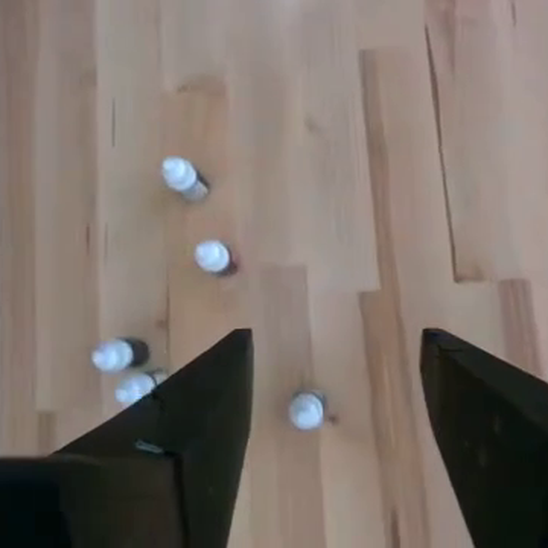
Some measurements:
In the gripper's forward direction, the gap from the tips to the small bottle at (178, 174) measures 7.3 inches.
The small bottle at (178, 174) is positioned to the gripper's left.
